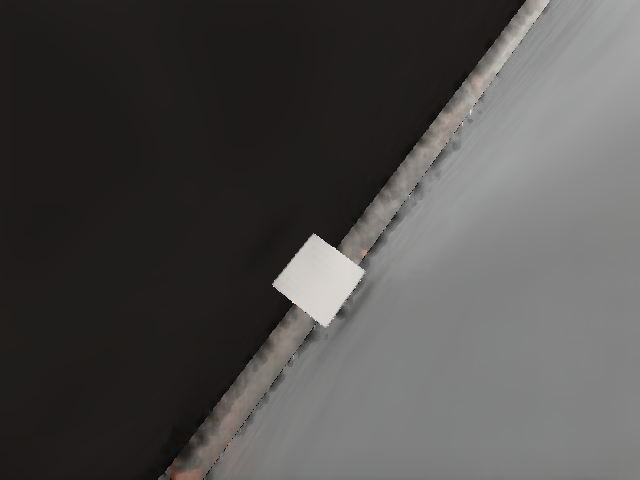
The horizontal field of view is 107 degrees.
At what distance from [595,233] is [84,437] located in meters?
0.272

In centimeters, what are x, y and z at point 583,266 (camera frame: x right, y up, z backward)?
(3.6, -0.4, -3.3)

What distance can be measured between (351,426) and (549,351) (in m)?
0.054

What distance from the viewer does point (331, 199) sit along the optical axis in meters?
0.335

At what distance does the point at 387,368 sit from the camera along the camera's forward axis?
6.7cm

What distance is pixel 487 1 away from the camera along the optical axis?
0.397 m

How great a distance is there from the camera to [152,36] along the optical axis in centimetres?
6.1

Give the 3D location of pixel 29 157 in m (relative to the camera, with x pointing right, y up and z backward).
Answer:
(-0.068, 0.019, -0.056)

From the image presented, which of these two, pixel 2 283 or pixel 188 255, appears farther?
pixel 188 255

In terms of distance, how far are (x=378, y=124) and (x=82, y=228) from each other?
0.303 metres

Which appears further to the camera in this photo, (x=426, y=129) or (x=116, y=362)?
(x=426, y=129)

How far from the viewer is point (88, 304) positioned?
0.096 m

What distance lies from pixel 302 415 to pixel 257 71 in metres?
0.159

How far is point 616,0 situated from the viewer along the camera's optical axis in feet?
0.347

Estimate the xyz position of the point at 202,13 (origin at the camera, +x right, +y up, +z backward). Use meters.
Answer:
(-0.033, 0.064, -0.067)

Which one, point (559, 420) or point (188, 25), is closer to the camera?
point (559, 420)

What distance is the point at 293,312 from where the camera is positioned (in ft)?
2.623

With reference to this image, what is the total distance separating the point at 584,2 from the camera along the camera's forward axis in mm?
183

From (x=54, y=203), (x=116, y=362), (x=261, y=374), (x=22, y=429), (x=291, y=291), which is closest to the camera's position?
(x=54, y=203)

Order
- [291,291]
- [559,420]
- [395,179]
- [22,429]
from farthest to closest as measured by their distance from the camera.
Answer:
[395,179]
[291,291]
[22,429]
[559,420]

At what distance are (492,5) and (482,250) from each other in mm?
678

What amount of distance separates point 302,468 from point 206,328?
0.618ft

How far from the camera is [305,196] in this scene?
235 mm
